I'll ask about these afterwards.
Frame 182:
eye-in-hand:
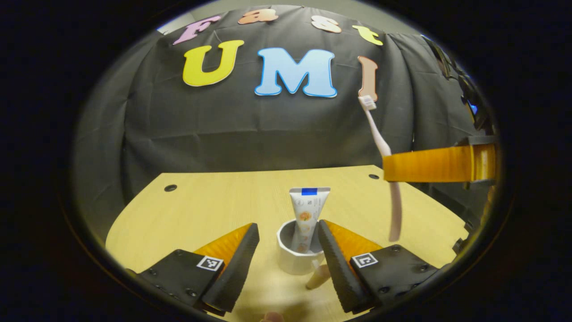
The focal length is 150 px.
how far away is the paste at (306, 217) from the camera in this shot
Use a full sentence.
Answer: Relative to the camera, the paste at (306, 217) sits at a depth of 6.8 inches.
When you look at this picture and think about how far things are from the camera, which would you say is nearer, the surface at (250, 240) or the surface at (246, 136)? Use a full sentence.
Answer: Of the surface at (250, 240) and the surface at (246, 136), the lower depth value goes to the surface at (250, 240).
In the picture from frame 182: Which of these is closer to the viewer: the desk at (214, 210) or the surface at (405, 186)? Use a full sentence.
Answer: In the depth comparison of the desk at (214, 210) and the surface at (405, 186), the closer one is the desk at (214, 210).
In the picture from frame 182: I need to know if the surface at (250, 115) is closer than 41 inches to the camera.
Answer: yes
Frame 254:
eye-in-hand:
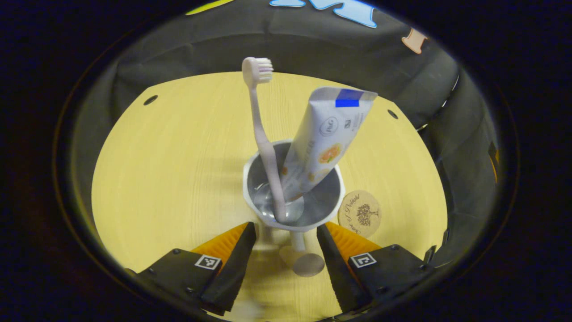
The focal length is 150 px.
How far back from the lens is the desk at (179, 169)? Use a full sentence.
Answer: Looking through the camera, the desk at (179, 169) is about 7.6 inches away.
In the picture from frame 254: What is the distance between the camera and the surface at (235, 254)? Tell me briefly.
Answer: The depth of the surface at (235, 254) is 3.2 inches.
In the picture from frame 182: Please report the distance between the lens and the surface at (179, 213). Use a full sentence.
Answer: Measured from the camera, the surface at (179, 213) is 11.8 inches away.
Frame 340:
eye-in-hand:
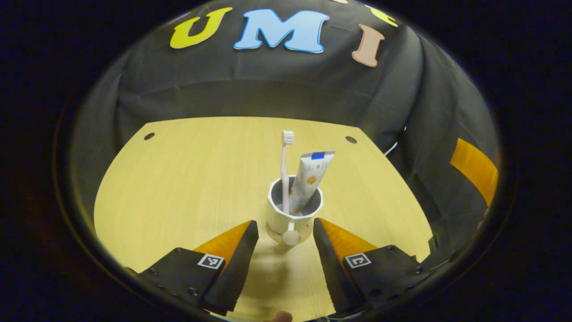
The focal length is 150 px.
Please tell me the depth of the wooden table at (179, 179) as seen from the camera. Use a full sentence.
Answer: The camera sees the wooden table at (179, 179) at a depth of 12.4 inches.
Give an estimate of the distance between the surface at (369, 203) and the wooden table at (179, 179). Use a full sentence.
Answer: Measured in 3D, the distance from the surface at (369, 203) to the wooden table at (179, 179) is 22.1 inches.
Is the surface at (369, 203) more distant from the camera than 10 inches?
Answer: yes
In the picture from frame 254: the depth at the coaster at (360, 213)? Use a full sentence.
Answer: From the lens, the coaster at (360, 213) is about 8.4 inches away.
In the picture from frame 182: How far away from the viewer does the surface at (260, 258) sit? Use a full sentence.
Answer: The range from the camera to the surface at (260, 258) is 8.6 inches.
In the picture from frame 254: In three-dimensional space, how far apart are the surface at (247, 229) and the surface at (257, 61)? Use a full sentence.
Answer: From the surface at (247, 229) to the surface at (257, 61) it is 6.3 inches.
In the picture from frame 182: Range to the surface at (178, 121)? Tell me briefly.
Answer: The depth of the surface at (178, 121) is 19.1 inches.
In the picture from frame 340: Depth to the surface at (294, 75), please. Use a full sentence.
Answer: The estimated depth of the surface at (294, 75) from the camera is 18.9 inches.
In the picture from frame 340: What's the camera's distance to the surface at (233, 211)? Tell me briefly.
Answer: The camera depth at the surface at (233, 211) is 11.6 inches.
